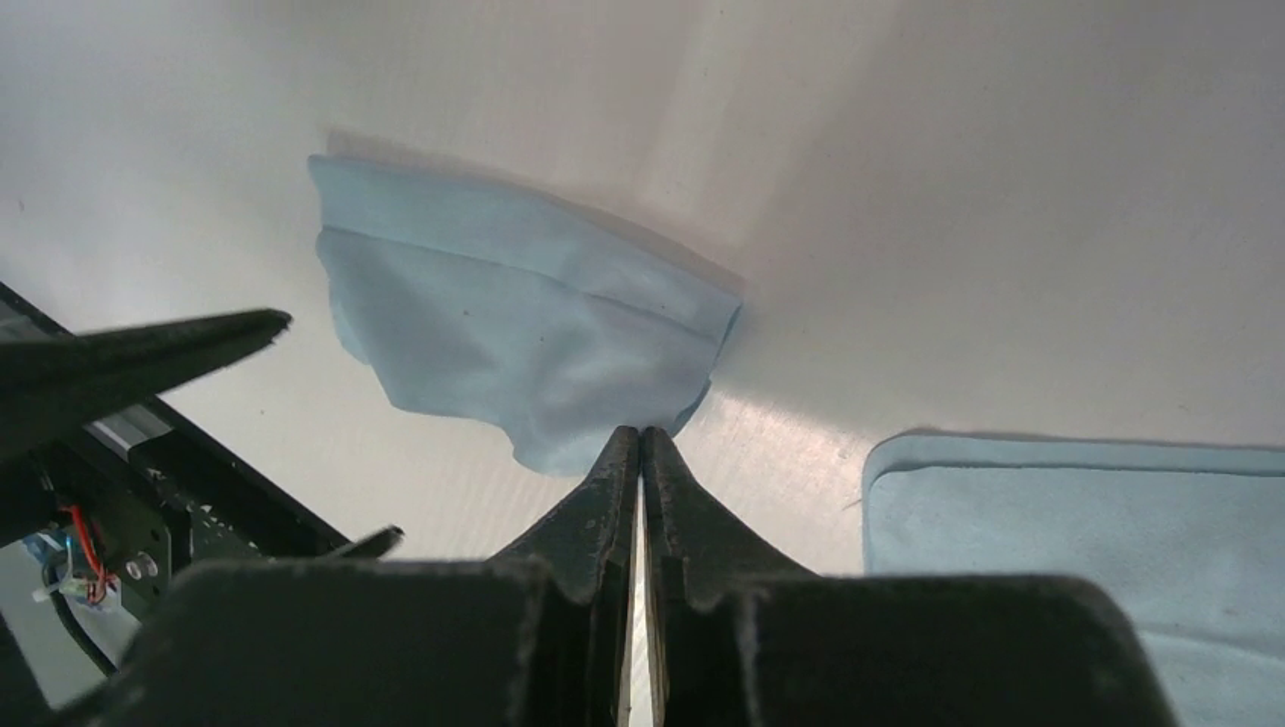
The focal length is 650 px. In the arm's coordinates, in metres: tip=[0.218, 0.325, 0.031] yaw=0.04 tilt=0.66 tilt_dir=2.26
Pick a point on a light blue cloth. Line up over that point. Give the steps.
Light blue cloth: pixel (523, 326)
Spot straight below the gripper: (677, 401)
Error right in the image ≈ -0.048 m
Error up in the image ≈ 0.013 m
Image right, in the arm's axes = (cos(yaw), sin(yaw)) = (cos(0.04), sin(0.04)) = (0.999, 0.040)
Image up, in the arm's axes = (-sin(yaw), cos(yaw)) = (-0.040, 0.999)
Move = error right × image right + error up × image up = -0.048 × (0.999, 0.040) + 0.013 × (-0.040, 0.999) = (-0.048, 0.011) m
Goal = tip + move = (0.218, 0.325) + (-0.048, 0.011) = (0.170, 0.336) m
Distance to move = √((-0.048)² + 0.011²) = 0.049 m
Lined up before moving (within 0.02 m)? 0.049 ≥ 0.02, so no
